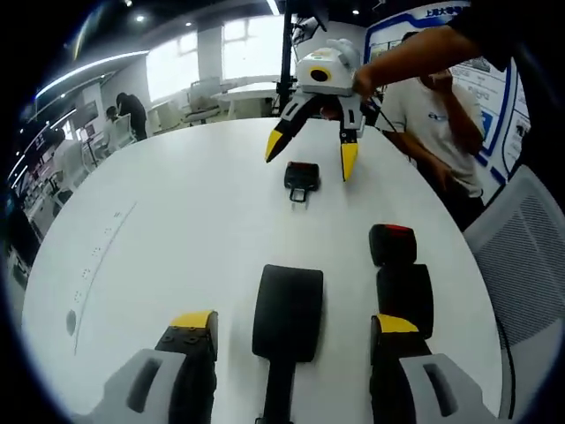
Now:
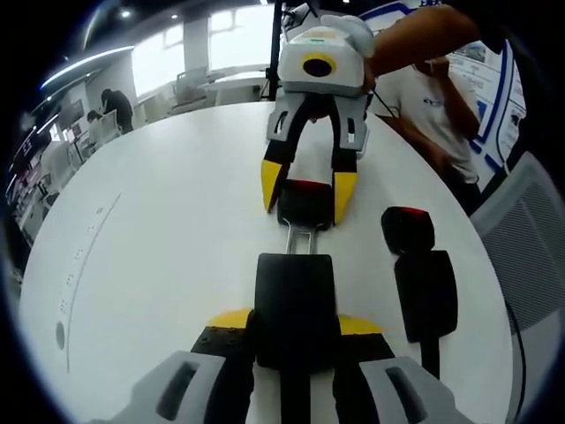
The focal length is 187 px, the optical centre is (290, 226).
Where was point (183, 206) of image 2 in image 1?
[195, 215]
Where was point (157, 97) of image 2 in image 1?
[171, 104]
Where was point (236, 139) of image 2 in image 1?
[245, 155]
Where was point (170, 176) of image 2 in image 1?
[184, 187]
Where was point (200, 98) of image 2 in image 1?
[213, 107]
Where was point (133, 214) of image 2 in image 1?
[150, 219]
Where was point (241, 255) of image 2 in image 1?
[243, 261]
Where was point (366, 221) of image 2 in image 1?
[356, 235]
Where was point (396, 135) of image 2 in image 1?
[398, 152]
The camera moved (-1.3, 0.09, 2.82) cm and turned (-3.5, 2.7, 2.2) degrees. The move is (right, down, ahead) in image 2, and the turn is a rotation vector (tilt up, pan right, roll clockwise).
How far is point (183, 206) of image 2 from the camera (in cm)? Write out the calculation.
Match in image 1: (195, 215)
Lens distortion: too large to triangulate
Estimated depth ≈ 19.3 cm
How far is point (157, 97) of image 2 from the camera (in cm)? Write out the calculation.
Match in image 1: (171, 104)
Lens distortion: too large to triangulate
Estimated depth ≈ 233.4 cm
